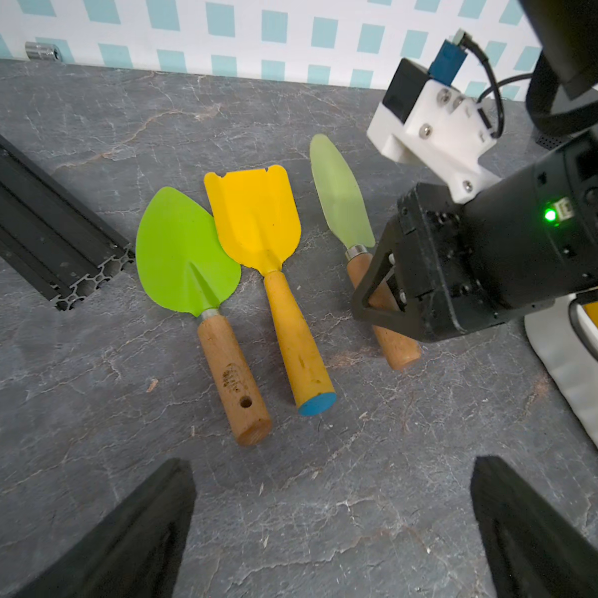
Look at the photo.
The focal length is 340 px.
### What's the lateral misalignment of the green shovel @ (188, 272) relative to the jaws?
My estimate is 10.6 cm left.

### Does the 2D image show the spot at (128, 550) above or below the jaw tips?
The spot at (128, 550) appears below the jaw tips in the 2D image.

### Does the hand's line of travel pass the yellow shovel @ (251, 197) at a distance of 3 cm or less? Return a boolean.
False

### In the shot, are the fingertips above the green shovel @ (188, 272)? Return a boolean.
False.

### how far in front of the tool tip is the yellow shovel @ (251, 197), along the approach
Approx. 22.9 cm.

